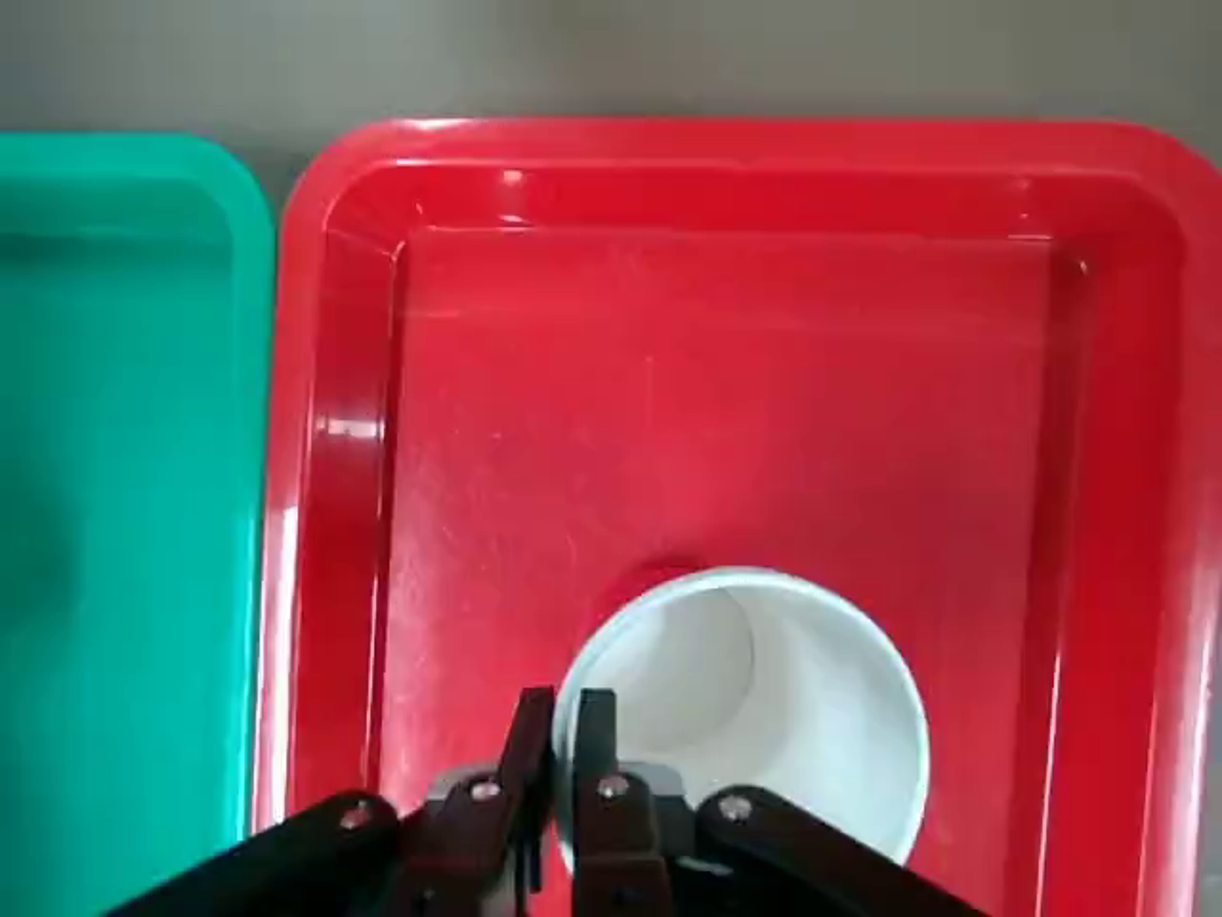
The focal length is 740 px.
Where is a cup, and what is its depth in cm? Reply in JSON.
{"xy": [749, 677], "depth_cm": 19.2}
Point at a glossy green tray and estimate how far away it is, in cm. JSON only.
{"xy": [134, 237], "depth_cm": 25.4}
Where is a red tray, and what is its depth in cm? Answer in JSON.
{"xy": [898, 363], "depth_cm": 22.4}
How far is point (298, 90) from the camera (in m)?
0.248
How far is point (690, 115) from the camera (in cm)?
23.1
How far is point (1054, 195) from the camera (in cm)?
19.7
